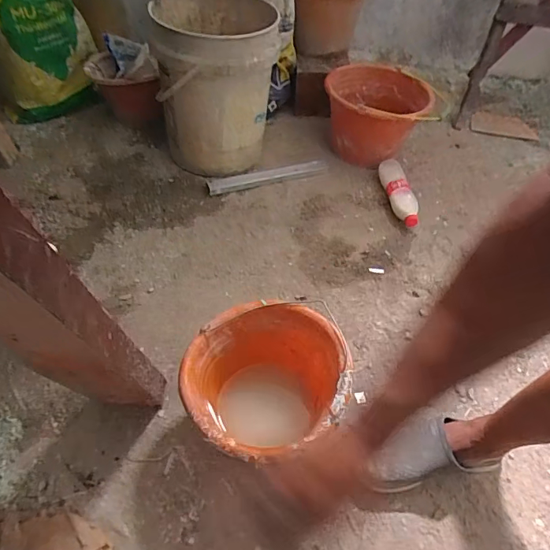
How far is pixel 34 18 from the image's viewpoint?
1210 millimetres

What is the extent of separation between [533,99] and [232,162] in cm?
127.3

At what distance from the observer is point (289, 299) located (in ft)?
3.221

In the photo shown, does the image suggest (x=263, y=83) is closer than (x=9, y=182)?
Yes

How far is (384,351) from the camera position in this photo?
35.38 inches

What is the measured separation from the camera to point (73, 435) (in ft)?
2.515

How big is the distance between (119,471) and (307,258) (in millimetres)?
594

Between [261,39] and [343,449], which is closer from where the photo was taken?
[343,449]

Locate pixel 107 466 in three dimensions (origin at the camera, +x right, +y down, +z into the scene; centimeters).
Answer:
(-27.3, 31.2, 73.9)

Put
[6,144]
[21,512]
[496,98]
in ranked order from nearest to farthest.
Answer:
[21,512]
[6,144]
[496,98]

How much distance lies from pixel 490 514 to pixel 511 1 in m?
1.397

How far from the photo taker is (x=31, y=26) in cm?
121.5

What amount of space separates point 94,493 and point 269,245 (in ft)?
2.085

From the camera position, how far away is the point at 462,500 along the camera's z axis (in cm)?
72.8

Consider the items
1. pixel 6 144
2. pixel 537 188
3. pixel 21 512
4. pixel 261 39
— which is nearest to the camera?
pixel 537 188

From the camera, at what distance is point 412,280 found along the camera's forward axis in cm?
104.2

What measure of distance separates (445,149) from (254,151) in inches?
25.77

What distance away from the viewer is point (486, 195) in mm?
1271

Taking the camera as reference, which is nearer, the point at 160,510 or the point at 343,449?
the point at 343,449

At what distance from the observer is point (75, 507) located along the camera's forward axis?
0.686m

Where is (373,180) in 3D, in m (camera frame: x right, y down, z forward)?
(0.283, -0.274, 1.304)

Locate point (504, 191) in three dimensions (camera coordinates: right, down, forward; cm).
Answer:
(65.0, -23.8, 128.1)

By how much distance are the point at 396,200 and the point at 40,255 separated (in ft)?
3.227
